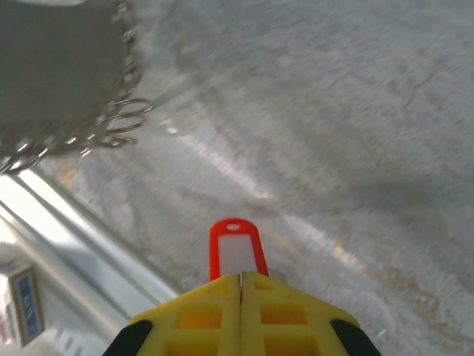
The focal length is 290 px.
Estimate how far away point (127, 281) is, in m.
0.190
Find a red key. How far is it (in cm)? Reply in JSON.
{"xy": [237, 251], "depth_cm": 11.6}
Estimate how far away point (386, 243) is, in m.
0.129
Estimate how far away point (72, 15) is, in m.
0.152
